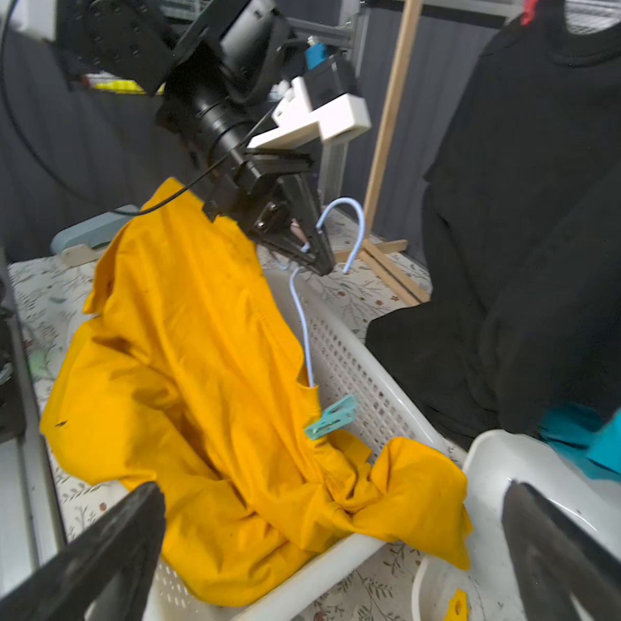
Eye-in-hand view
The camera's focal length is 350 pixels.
Input: Along the approach direction, how far must the gripper still advance to reach the teal clothespin located at (x=338, y=415)?
Options: 19.6 cm | 35.7 cm
Output: 19.6 cm
